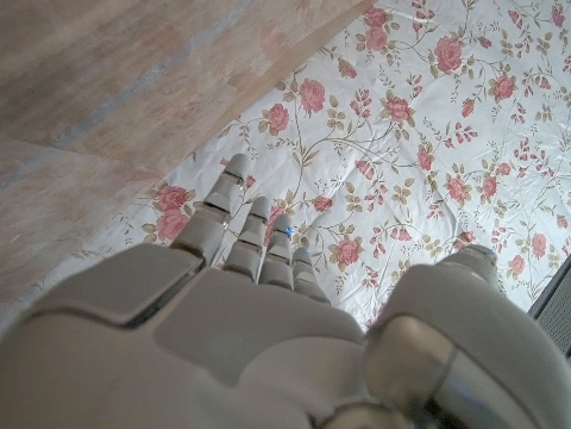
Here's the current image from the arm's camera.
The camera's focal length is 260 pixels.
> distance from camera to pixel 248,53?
around 14.3 in
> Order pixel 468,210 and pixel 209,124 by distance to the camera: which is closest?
pixel 209,124
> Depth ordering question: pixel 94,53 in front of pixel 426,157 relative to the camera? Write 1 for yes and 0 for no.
1
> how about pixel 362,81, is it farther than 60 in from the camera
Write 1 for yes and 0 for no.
0
